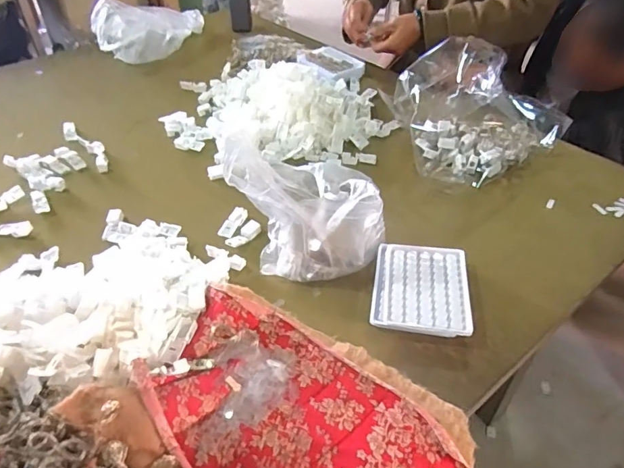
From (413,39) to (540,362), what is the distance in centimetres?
88.9

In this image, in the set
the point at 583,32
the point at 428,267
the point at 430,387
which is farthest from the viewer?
the point at 583,32

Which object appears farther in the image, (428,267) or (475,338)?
(428,267)

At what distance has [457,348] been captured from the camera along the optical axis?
51.3 centimetres

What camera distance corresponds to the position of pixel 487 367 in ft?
1.62

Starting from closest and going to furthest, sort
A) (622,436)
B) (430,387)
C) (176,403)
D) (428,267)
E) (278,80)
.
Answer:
(176,403) < (430,387) < (428,267) < (278,80) < (622,436)

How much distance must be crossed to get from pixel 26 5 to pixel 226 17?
1702 millimetres

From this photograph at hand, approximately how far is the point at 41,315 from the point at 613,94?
1.12 m

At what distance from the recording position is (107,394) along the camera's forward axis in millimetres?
411

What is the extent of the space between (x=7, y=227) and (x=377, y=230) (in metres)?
0.52

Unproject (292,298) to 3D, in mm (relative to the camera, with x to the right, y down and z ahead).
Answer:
(-24, 79, 571)

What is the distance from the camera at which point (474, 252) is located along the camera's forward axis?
61.8cm

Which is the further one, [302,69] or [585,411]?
[585,411]

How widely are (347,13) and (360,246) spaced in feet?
2.41

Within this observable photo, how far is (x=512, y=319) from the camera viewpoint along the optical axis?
536 millimetres

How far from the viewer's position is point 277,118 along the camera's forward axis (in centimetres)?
82.4

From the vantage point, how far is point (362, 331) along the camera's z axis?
53.0cm

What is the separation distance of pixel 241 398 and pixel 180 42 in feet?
3.21

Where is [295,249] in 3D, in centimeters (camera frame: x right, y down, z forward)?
(-2.0, 1.9, 56.5)

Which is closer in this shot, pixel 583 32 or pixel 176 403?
pixel 176 403

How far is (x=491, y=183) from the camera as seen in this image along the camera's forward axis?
2.401 feet

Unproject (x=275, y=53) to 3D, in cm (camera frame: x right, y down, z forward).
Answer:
(-8.3, -41.4, 108.8)

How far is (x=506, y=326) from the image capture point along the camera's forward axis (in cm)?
52.9
